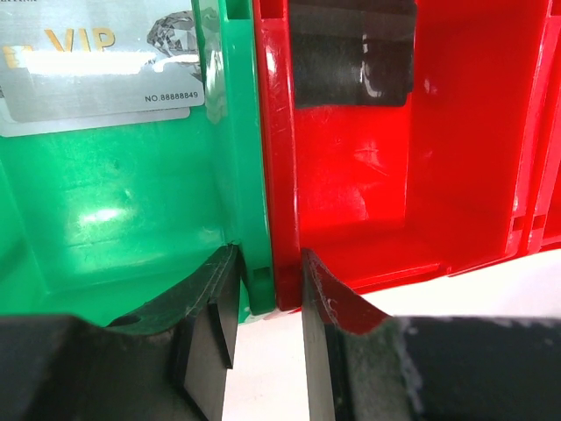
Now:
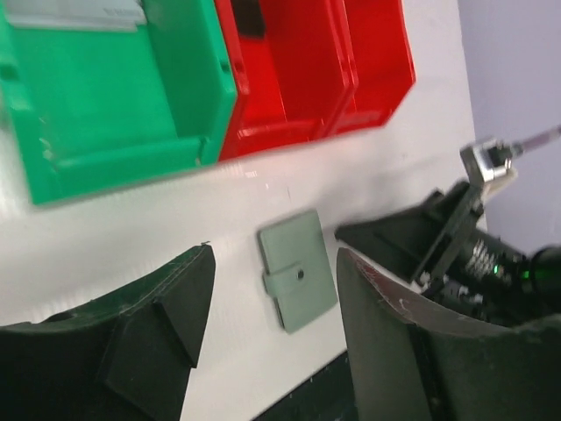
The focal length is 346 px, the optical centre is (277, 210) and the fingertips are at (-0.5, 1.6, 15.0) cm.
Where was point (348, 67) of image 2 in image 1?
[528, 223]
